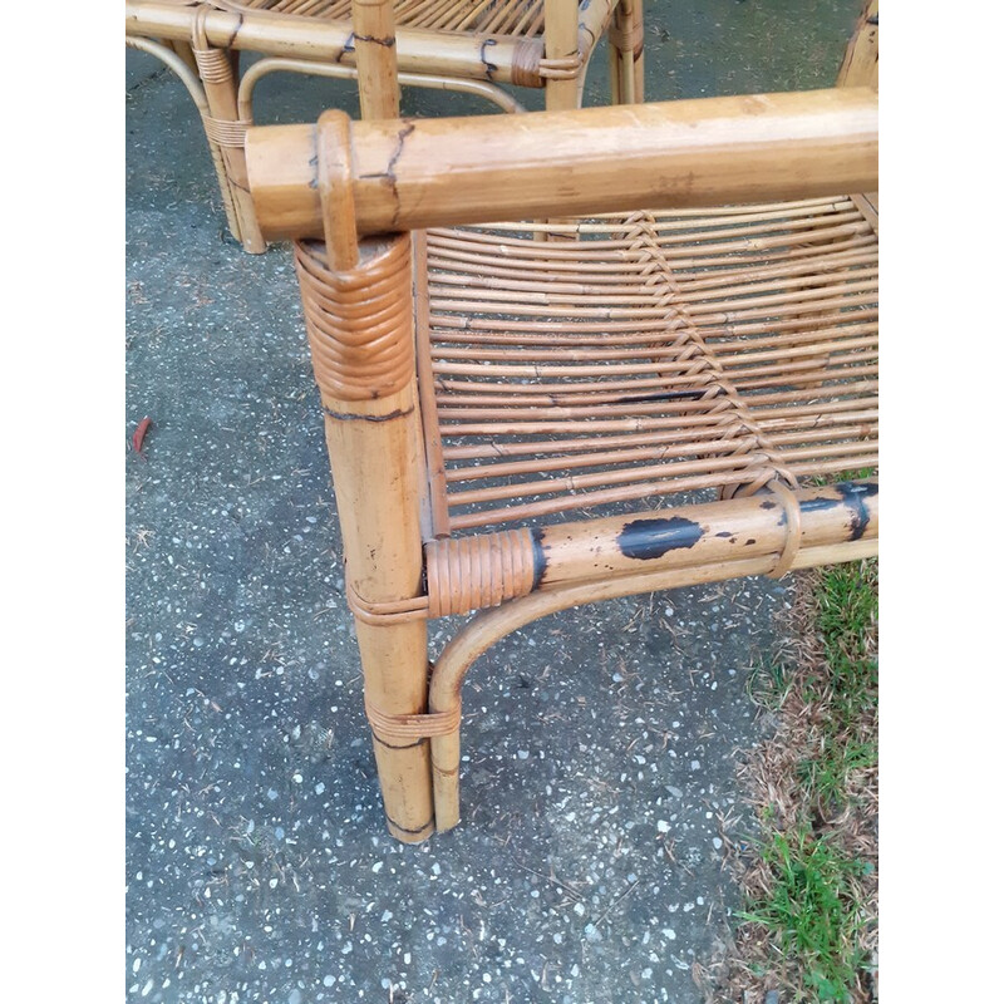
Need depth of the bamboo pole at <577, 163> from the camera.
32.3 in
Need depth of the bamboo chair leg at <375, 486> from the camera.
37.2 in
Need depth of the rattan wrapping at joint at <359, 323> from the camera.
33.2 in
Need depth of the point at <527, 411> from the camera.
48.9 in
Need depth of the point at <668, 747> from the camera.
55.7 in
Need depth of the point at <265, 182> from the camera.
30.9 in
